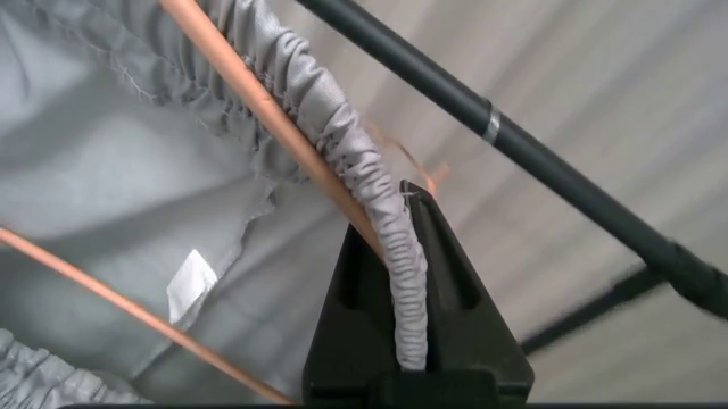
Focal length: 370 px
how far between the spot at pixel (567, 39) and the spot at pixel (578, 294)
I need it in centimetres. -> roughly 68.0 centimetres
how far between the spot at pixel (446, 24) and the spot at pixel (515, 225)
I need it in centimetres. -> roughly 54.9 centimetres
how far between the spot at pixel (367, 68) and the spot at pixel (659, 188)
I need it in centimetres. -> roughly 74.0 centimetres
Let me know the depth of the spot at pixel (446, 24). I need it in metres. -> roughly 0.814 metres
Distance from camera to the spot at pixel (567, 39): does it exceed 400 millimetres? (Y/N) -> Y
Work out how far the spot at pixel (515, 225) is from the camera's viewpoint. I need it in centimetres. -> roughly 101.3 centimetres
